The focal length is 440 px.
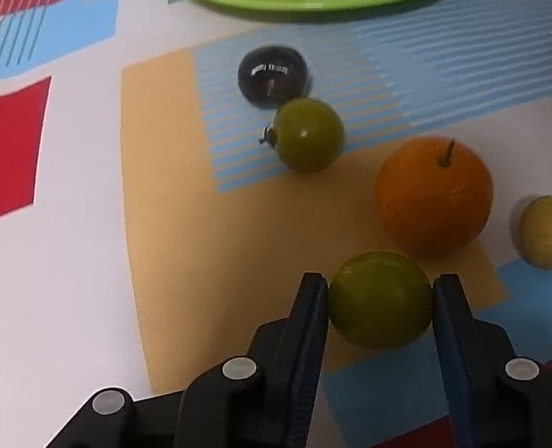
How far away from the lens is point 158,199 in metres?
0.178

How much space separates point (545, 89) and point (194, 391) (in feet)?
0.665

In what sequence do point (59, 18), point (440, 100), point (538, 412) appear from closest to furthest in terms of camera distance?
point (538, 412)
point (440, 100)
point (59, 18)

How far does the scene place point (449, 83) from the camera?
0.620 ft

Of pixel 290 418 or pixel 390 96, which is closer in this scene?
pixel 290 418

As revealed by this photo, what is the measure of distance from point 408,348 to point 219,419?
8.3cm

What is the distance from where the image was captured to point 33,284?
0.545 ft

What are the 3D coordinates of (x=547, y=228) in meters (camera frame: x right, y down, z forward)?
(0.088, 0.003, 0.126)

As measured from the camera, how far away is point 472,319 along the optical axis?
9.3 centimetres

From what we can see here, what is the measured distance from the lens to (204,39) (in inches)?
8.98

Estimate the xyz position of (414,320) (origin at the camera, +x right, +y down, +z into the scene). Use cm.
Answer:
(3.5, 2.6, 11.1)

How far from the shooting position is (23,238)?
7.03 inches

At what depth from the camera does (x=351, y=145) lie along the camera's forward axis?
178mm

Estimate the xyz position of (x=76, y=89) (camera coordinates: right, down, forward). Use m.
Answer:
(-0.116, -0.070, 0.223)

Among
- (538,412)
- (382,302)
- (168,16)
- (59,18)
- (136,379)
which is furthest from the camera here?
(59,18)

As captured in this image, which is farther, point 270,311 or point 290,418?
point 270,311

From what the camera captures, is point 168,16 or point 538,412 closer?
point 538,412

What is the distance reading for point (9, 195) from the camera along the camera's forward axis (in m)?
0.191

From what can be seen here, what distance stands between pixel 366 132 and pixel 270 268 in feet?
0.234

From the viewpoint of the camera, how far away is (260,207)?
169 millimetres

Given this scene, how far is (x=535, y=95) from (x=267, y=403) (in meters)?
0.187

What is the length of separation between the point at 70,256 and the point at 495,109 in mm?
196

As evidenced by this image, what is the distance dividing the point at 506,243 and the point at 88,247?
16.3 cm
